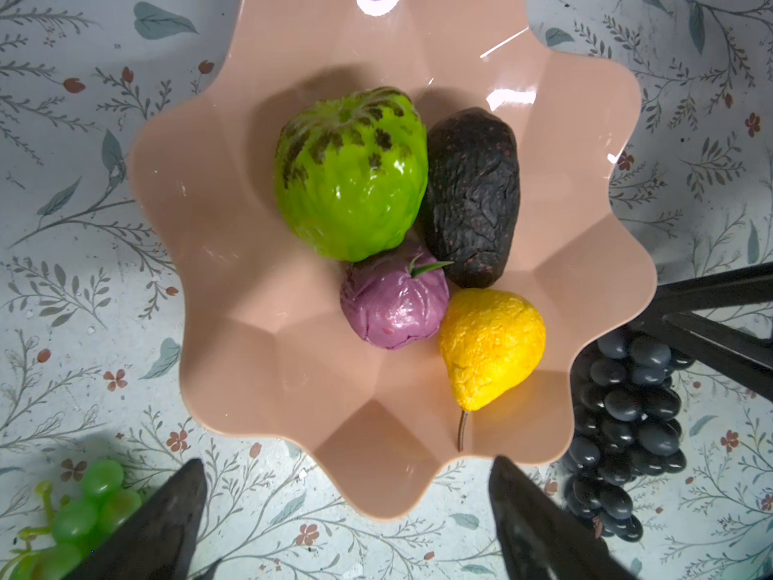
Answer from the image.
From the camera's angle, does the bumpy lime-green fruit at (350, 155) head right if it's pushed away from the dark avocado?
no
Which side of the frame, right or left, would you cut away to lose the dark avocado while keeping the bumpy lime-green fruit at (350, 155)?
right
